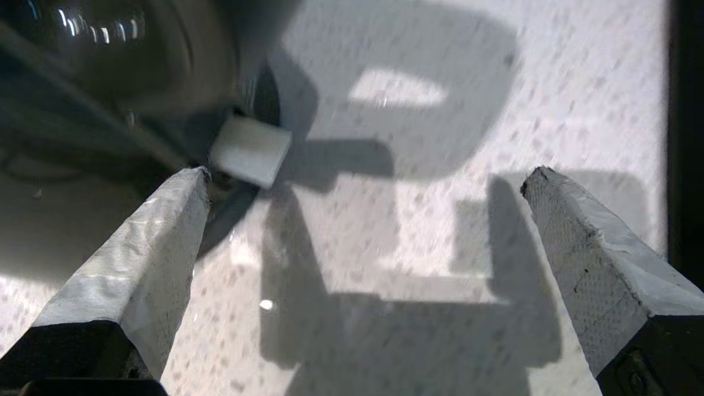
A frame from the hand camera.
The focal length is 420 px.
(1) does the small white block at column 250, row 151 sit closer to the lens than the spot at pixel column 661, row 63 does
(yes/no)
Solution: yes
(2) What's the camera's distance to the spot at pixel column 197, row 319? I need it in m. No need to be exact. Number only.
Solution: 0.16
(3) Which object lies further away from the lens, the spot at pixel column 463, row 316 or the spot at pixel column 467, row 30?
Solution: spot at pixel column 467, row 30
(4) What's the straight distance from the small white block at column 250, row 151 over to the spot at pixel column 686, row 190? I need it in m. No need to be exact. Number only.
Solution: 0.15
